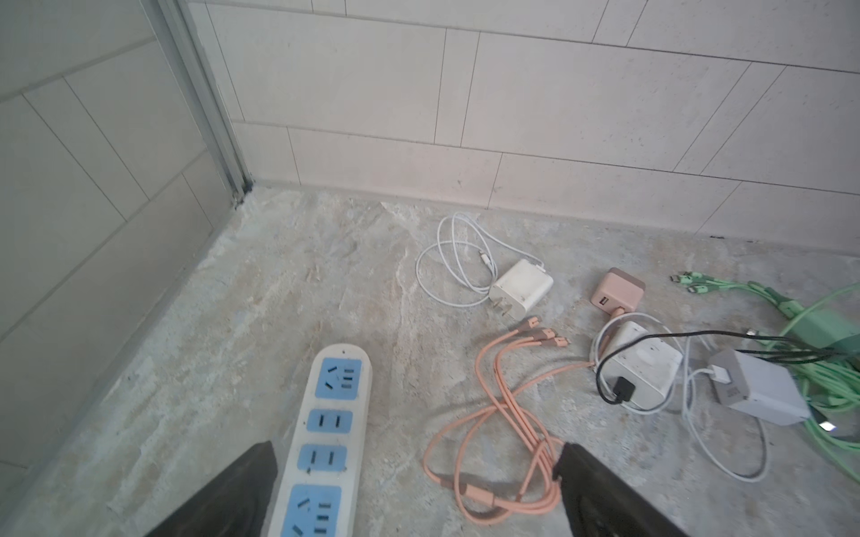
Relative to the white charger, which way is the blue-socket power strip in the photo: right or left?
left
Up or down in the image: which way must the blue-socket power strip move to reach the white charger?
up
